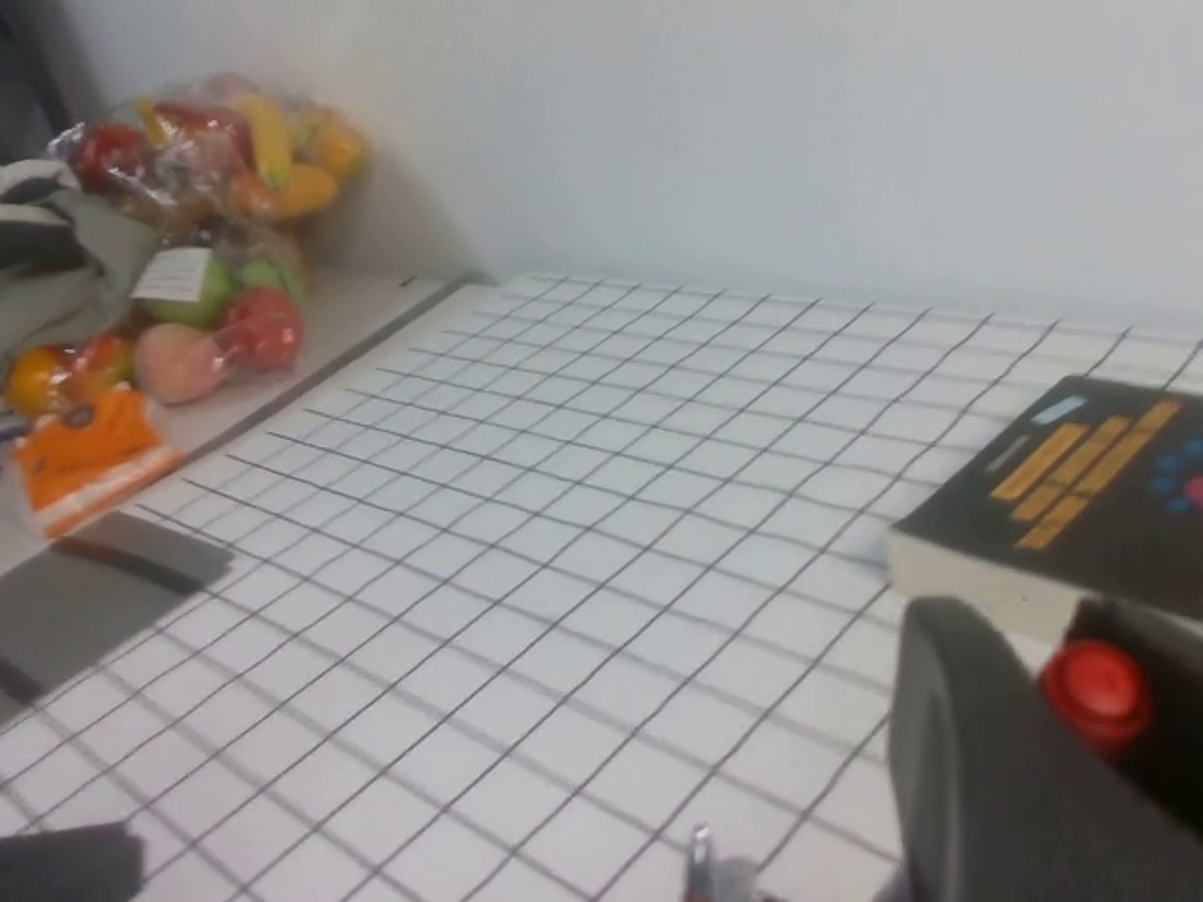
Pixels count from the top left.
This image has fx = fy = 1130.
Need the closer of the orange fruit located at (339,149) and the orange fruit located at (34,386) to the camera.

The orange fruit located at (34,386), it seems.

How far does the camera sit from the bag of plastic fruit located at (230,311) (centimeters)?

The camera is 107.5 cm from the bag of plastic fruit located at (230,311).

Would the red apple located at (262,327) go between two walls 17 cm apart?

yep

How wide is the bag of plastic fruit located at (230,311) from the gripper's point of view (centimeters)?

Maybe 16.7 cm.

